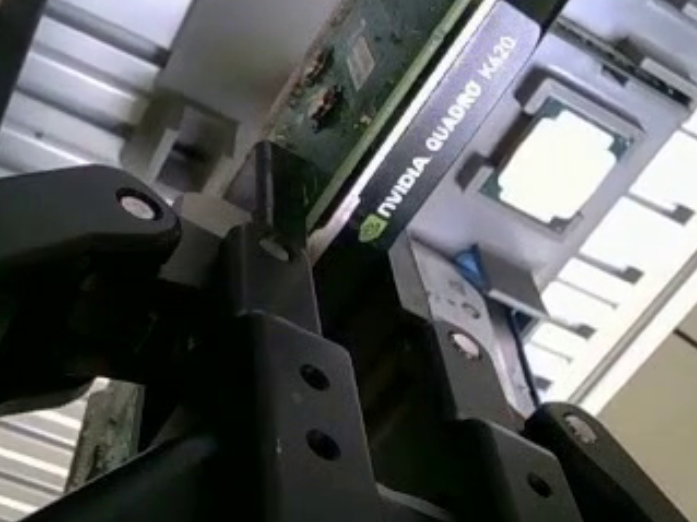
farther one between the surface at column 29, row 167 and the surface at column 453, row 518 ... the surface at column 29, row 167
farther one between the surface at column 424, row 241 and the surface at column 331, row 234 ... the surface at column 424, row 241
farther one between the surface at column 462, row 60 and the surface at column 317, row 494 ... the surface at column 462, row 60
